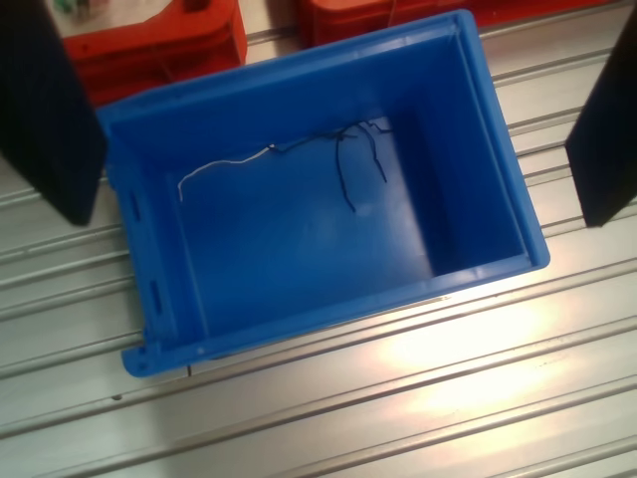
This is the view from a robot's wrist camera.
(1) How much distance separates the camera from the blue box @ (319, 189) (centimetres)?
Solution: 44.9
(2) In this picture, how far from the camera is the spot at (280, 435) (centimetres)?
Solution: 42.4
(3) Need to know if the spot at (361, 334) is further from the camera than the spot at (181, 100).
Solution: yes
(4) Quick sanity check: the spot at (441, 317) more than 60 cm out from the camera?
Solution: no
